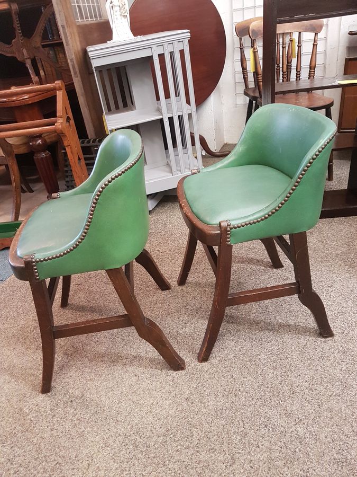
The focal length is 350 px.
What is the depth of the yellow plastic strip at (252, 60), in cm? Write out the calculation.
Edges: (251, 48), (252, 72)
Physical span ~ 15.0 cm
Apparent span = sqrt((252 - 251)**2 + (72 - 48)**2) = 24 px
Depth = focal length * physical span / apparent span = 350 * 15.0 / 24 = 218.8 cm
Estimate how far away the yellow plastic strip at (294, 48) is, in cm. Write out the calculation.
Edges: (293, 37), (294, 58)
Physical span ~ 15.0 cm
Apparent span = sqrt((294 - 293)**2 + (58 - 37)**2) = 21 px
Depth = focal length * physical span / apparent span = 350 * 15.0 / 21 = 250.0 cm
